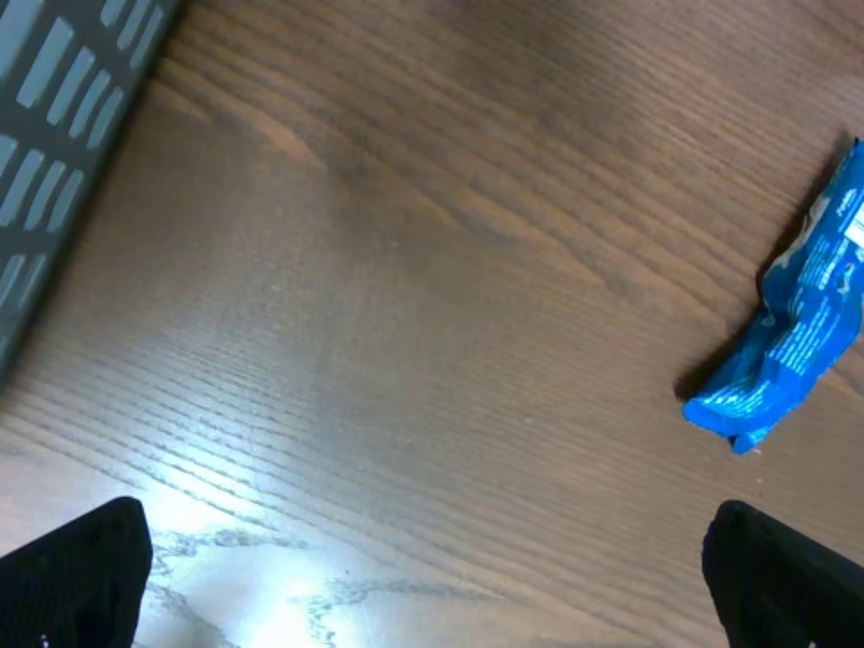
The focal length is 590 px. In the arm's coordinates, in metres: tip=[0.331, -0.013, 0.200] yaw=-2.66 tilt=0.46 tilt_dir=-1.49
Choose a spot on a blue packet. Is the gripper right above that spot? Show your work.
Blue packet: pixel (809, 296)
Going straight down, the gripper lands at: (342, 378)
Offset right in the image ~ 0.236 m
Offset up in the image ~ 0.045 m
Image right, in the arm's axes = (cos(yaw), sin(yaw)) = (cos(-2.66), sin(-2.66)) = (-0.886, -0.463)
Image up, in the arm's axes = (-sin(yaw), cos(yaw)) = (0.463, -0.886)
Move = offset right * image right + offset up * image up = 0.236 * (-0.886, -0.463) + 0.045 * (0.463, -0.886) = (-0.188, -0.149) m
Goal = tip + move = (0.331, -0.013) + (-0.188, -0.149) = (0.143, -0.162) m
Length of the move = sqrt((-0.188)**2 + (-0.149)**2) = 0.240 m
Lined up (within 0.02 m)? 0.240 >= 0.02, so no
